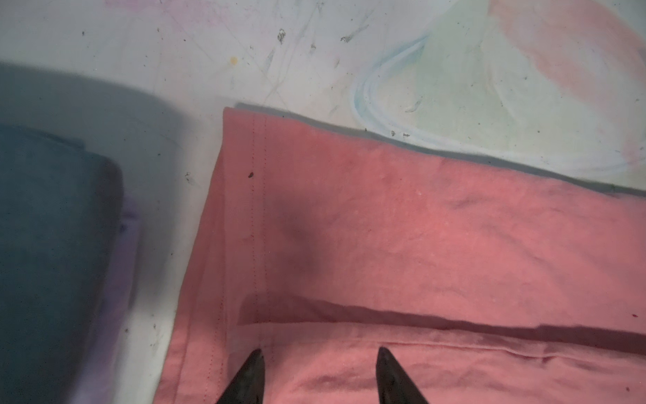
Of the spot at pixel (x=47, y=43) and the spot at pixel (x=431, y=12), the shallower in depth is the spot at pixel (x=47, y=43).
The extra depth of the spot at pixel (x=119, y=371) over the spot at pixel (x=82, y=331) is 3.4 centimetres.
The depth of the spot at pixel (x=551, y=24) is 18.6 centimetres.
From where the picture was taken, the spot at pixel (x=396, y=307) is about 14.2 centimetres away.
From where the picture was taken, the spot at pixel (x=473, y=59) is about 17.4 centimetres away.
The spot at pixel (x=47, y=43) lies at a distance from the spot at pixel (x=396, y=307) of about 24.8 centimetres.
